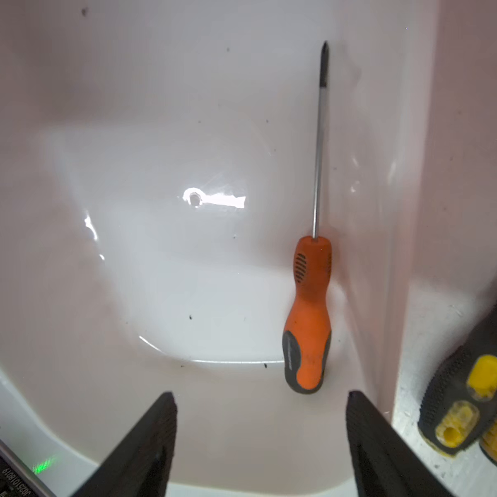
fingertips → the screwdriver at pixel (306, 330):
5 cm
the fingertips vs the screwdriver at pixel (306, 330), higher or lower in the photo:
lower
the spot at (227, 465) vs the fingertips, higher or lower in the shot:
lower
